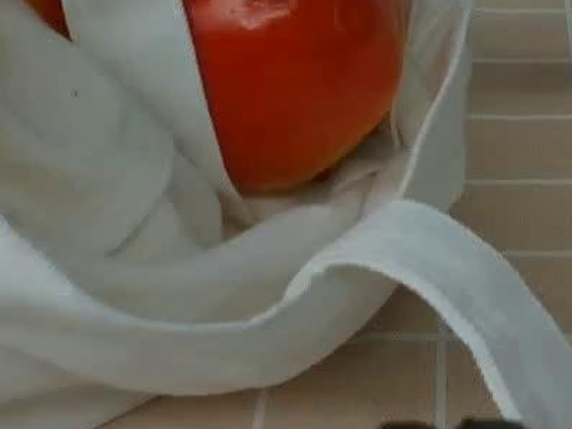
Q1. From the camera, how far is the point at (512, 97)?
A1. 0.463 metres

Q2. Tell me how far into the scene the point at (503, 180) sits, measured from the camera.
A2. 0.421 metres

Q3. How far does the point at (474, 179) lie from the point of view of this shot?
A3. 0.421 metres

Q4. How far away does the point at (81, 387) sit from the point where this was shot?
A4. 0.320 metres

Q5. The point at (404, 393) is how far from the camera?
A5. 0.343 metres

